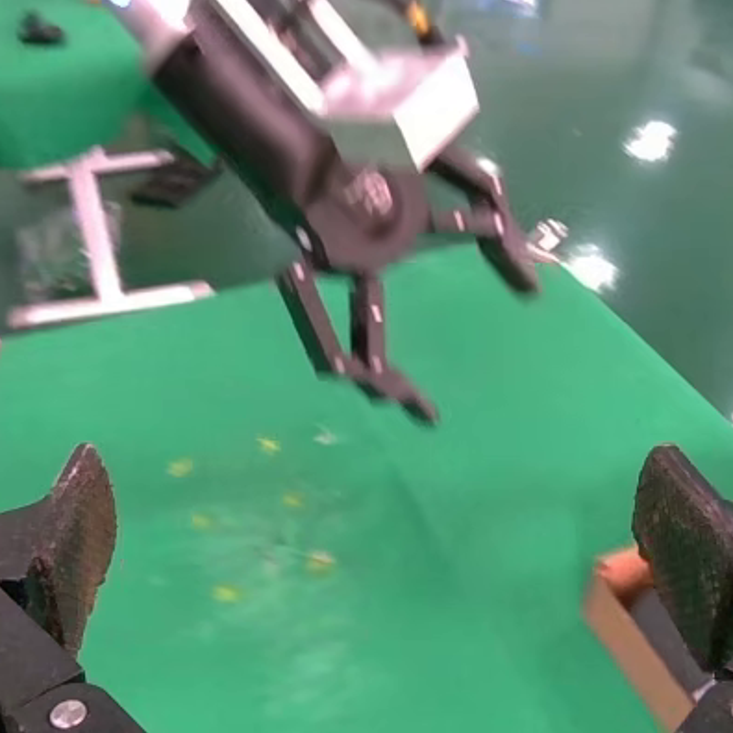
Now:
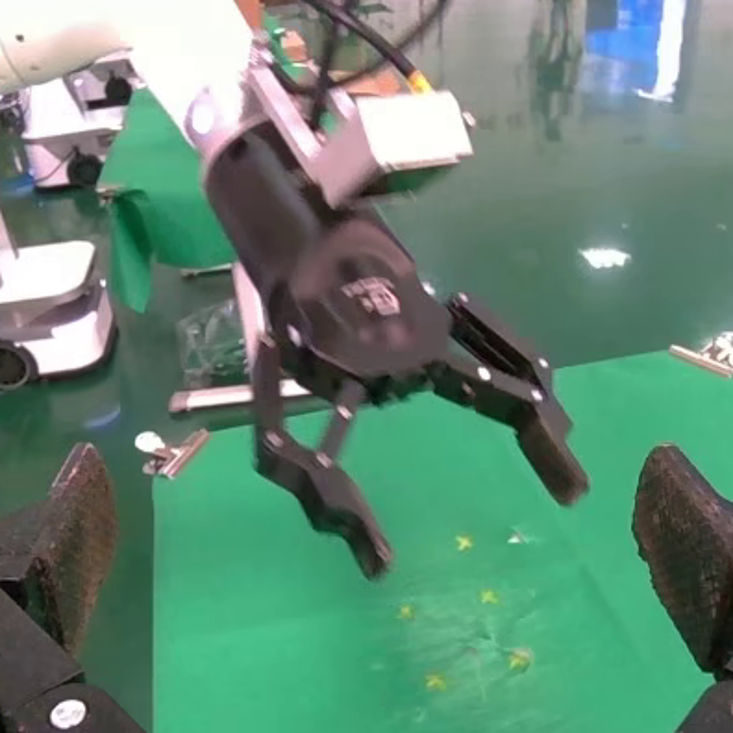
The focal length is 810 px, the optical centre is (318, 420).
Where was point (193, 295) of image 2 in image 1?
[37, 204]
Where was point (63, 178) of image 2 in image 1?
out of view
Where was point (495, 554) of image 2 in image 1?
[300, 455]
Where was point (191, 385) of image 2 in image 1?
[32, 300]
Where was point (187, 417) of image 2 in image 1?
[32, 336]
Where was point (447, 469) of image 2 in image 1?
[258, 368]
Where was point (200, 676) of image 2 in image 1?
out of view
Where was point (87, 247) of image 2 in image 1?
out of view
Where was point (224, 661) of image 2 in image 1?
out of view
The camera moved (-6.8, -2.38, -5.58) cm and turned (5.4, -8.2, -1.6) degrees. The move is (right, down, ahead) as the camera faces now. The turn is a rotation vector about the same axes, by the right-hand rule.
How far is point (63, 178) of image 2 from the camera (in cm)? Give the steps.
In image 1: out of view, so can't triangulate
Estimated depth ≈ 394.1 cm
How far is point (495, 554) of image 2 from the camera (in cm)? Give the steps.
In image 1: (300, 455)
Lens distortion: small
Corrected for the turn = (300, 455) rotated by (-5.4, 8.2, 1.6) degrees = (415, 534)
Disparity in x = 415 - 495 = -80 px
Pixels from centre = 415 - 318 = 97 px
Depth = (focal length * move right - pixels from centre * move ahead) / disparity = (810 * (-6.8) - 97 * (-5.58)) / (-80) = (-5508 - (-541.26)) / (-80) = -4966.74 / (-80) = 62.1 cm
